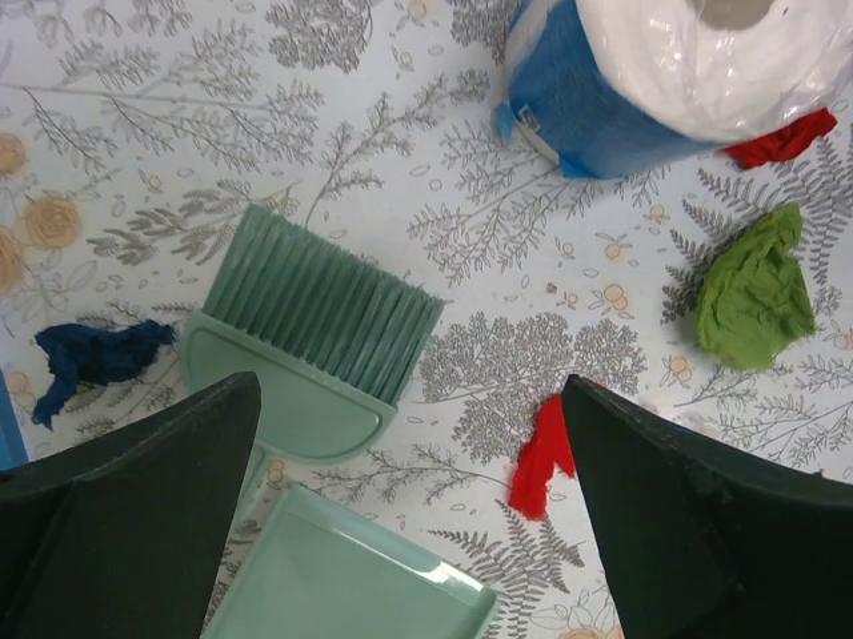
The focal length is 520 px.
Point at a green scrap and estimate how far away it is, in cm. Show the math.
Location: (756, 312)
Edge pixels: (744, 233), (762, 369)
Apparent size = √((762 - 744)² + (369 - 233)²) = 137 px
Physical size ≈ 7.6 cm
Distance from the camera = focal length · physical size / apparent size = 520 · 7.6 / 137 = 28.8 cm
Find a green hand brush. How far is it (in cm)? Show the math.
Location: (333, 332)
Edge pixels: (208, 298), (398, 397)
Apparent size = √((398 - 208)² + (397 - 298)²) = 214 px
Physical size ≈ 11.6 cm
Distance from the camera = focal length · physical size / apparent size = 520 · 11.6 / 214 = 28.2 cm
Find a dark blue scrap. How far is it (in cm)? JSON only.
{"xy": [84, 353], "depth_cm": 25.5}
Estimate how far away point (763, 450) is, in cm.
31.9
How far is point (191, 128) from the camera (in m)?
0.269
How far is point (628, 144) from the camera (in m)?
0.220
